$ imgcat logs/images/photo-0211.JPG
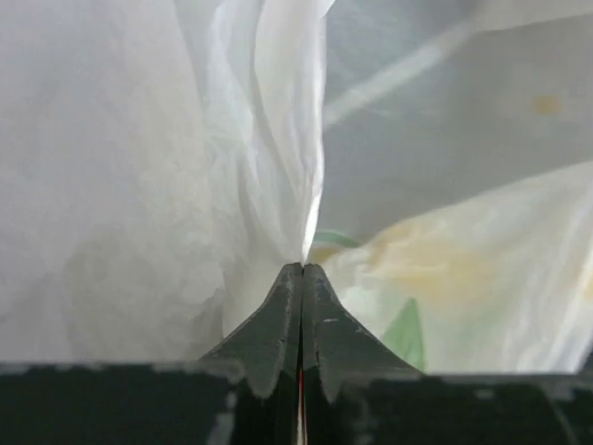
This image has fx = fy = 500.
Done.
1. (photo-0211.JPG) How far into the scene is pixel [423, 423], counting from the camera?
Roughly 31 millimeters.
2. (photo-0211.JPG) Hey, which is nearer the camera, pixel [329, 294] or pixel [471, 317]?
Pixel [329, 294] is nearer.
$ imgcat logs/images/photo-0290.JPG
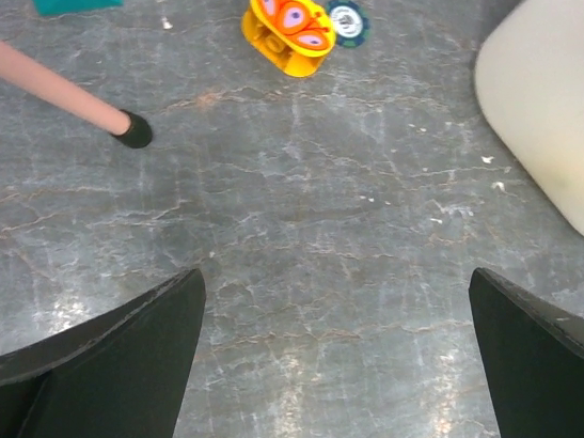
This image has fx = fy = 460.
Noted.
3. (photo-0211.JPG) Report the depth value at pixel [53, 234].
It's 161 millimeters away.
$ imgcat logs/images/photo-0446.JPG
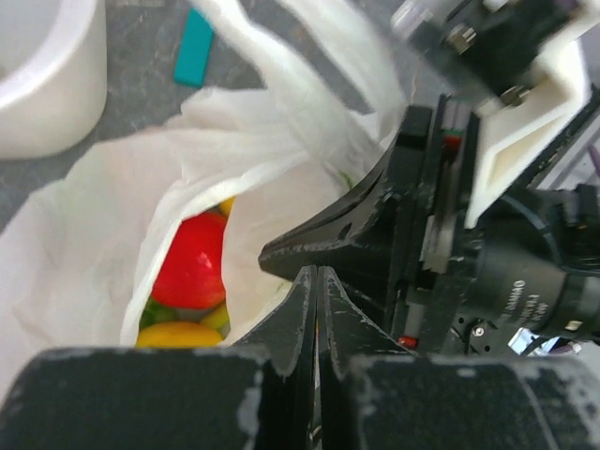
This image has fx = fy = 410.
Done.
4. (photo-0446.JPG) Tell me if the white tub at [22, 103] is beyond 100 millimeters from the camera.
yes
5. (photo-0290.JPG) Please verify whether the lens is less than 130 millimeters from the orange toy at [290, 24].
no
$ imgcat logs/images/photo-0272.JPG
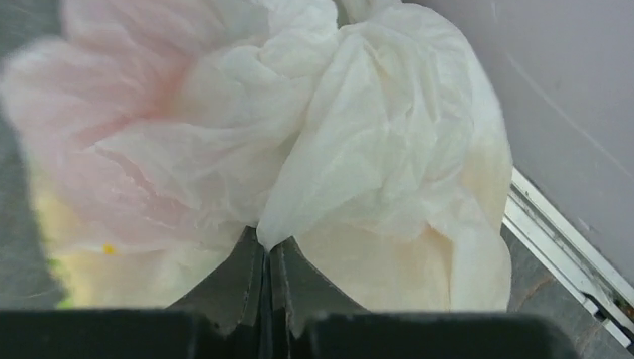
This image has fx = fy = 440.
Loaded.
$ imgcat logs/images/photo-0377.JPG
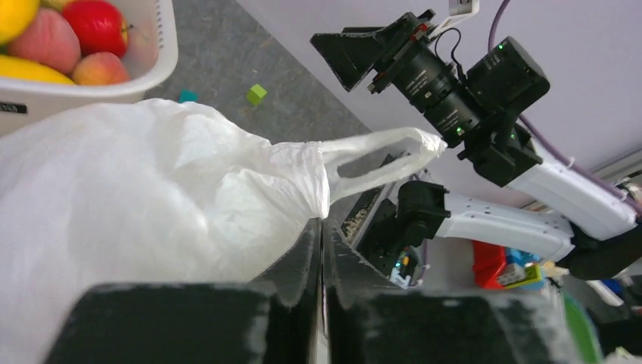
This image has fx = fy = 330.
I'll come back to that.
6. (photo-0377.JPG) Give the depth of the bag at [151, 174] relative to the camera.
The bag at [151, 174] sits about 148 millimeters away.
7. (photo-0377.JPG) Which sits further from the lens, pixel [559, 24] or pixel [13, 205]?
It's pixel [559, 24].
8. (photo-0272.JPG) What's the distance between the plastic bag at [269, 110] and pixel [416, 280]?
approx 82 millimeters
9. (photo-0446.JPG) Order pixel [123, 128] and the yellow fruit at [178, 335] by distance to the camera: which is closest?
It's the yellow fruit at [178, 335].
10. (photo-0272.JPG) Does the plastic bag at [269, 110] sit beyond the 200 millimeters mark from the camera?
no
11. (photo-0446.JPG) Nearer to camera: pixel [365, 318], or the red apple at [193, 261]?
Pixel [365, 318], I think.
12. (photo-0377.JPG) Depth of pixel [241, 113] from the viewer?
The camera is 581 millimeters from pixel [241, 113].
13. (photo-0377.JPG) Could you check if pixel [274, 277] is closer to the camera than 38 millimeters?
no
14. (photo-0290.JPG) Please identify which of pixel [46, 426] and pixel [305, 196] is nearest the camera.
Pixel [46, 426] is closest.
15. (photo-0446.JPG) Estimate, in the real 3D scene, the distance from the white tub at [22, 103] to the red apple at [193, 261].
approx 136 millimeters
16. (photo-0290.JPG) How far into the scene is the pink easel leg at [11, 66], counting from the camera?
191 millimeters.
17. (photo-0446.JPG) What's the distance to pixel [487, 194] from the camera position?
The depth is 117 millimeters.
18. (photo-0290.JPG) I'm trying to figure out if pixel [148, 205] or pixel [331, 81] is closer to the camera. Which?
Pixel [148, 205] sits closer.
